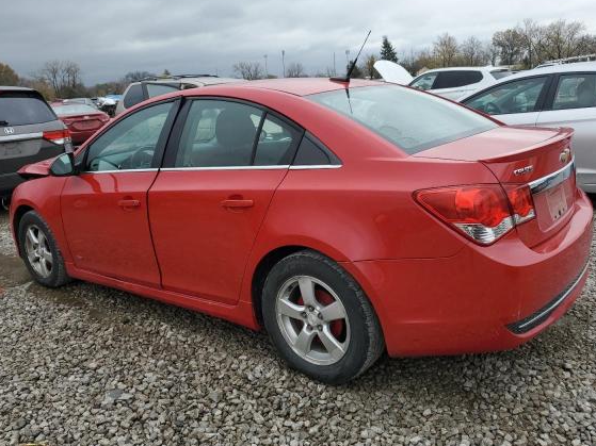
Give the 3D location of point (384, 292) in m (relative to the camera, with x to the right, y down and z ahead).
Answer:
(0.37, 0.30, 2.39)

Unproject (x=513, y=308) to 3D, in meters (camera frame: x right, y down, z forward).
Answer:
(0.88, 0.35, 2.25)

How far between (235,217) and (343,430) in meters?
1.16

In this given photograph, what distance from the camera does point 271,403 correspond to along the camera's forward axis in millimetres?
2710

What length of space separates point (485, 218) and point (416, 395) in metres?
0.99

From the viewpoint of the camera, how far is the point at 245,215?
2.79m

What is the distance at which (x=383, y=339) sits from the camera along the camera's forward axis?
2.56 meters

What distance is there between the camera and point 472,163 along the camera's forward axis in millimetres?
2288

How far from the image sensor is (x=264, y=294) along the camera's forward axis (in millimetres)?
2819

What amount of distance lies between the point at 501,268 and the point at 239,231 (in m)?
1.29

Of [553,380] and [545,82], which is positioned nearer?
[553,380]

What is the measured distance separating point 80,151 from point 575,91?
4.89 metres

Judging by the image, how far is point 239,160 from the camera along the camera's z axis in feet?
9.62

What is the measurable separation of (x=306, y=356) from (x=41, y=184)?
2697 mm

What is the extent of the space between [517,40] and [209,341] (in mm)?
73177

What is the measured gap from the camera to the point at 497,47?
70571 mm

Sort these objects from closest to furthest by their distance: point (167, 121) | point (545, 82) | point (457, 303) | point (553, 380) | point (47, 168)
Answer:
point (457, 303)
point (553, 380)
point (167, 121)
point (47, 168)
point (545, 82)

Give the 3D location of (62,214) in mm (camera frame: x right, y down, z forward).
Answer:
(-1743, -63, 4012)

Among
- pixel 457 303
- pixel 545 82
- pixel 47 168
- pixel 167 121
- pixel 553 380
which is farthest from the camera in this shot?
pixel 545 82

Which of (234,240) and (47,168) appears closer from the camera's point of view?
(234,240)

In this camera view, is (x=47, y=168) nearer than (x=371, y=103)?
No

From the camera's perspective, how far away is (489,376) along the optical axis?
2773 millimetres

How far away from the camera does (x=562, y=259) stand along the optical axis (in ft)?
8.09
